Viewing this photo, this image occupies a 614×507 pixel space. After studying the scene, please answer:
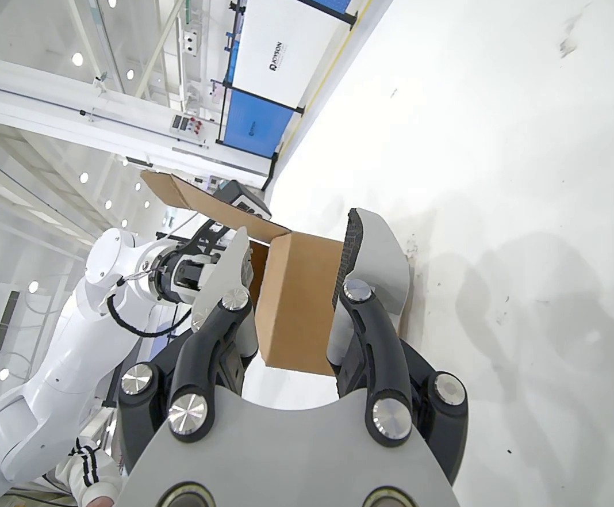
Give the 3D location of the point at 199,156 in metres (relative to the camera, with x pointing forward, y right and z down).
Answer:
(3.375, -1.423, -1.230)

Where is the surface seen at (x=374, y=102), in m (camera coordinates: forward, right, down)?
(0.295, 0.073, -0.170)

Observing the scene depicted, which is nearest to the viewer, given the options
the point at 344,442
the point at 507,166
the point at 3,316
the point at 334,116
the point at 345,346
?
the point at 344,442

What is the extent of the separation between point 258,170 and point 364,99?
3590 mm

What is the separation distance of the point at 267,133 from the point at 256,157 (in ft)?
1.59

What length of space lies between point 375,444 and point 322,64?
3.03 metres

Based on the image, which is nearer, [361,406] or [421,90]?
[361,406]

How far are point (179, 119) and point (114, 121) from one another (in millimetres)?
698

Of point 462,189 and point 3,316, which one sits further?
point 3,316

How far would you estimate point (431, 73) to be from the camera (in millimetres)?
205

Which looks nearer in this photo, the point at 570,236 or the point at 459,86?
the point at 570,236

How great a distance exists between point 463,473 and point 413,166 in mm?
188

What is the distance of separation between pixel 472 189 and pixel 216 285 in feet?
0.48

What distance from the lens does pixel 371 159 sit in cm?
28.0

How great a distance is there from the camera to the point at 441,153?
7.13 inches

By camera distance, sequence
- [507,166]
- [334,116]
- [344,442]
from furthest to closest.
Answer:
[334,116], [507,166], [344,442]

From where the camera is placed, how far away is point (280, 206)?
66.9 centimetres

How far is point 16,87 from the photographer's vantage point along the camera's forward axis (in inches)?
92.47

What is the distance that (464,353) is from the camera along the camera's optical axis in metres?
0.14

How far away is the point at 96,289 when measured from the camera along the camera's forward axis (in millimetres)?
340

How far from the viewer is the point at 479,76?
15.8 centimetres

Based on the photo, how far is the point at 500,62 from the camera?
0.469 ft

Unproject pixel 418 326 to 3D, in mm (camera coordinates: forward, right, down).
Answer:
(176, 67, 45)
